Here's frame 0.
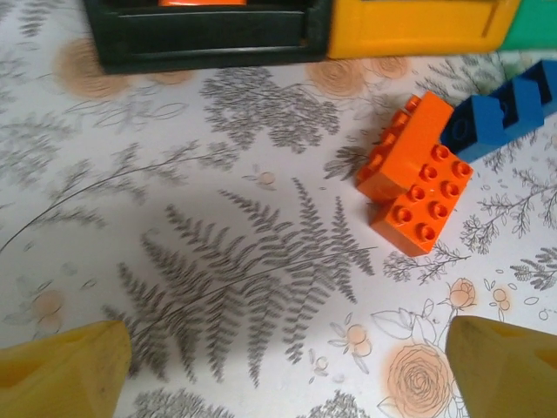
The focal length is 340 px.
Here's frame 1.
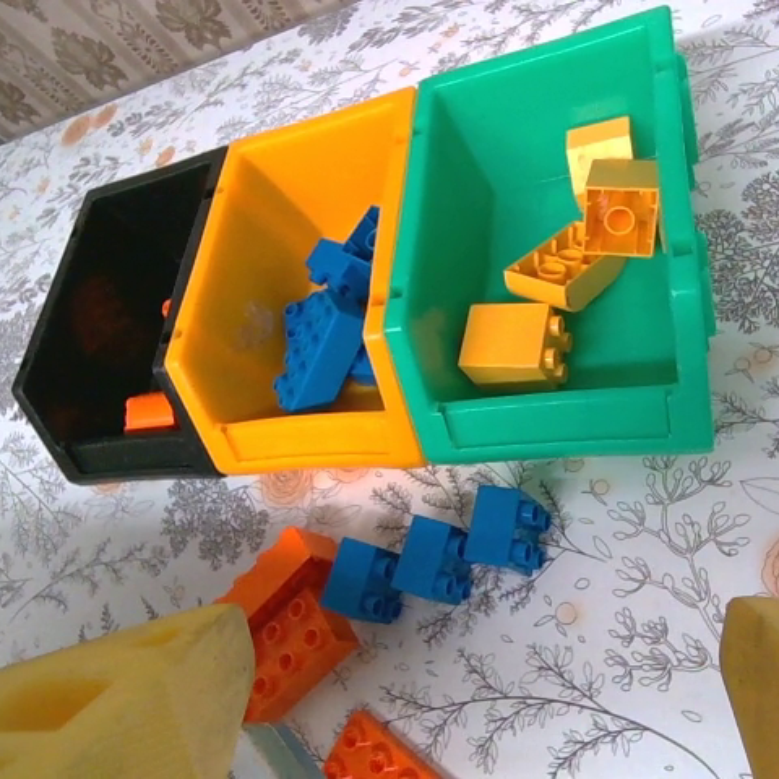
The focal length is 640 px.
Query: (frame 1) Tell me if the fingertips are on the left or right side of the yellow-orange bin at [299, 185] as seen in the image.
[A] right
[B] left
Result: A
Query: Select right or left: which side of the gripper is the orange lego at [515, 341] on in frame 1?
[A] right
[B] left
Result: A
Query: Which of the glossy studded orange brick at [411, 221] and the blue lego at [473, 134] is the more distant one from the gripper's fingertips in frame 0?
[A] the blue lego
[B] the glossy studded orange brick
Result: A
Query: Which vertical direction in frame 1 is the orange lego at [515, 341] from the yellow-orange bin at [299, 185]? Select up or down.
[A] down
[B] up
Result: A
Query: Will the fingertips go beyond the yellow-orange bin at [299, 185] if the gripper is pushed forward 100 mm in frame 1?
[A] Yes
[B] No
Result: B
